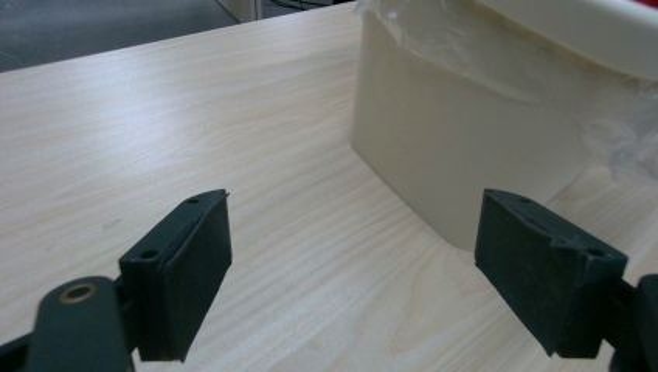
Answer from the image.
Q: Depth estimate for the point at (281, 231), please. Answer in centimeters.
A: 21.2cm or so.
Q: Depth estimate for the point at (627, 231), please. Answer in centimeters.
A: 24.2cm or so.
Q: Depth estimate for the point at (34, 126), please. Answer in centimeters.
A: 25.0cm or so.
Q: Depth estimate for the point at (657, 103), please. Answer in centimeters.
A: 11.6cm or so.
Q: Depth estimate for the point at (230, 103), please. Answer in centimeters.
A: 28.9cm or so.
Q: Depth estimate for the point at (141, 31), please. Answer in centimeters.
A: 155.0cm or so.
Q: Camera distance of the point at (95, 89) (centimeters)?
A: About 28.5cm.
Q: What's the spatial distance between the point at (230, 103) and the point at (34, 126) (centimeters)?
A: I'd say 14.4cm.
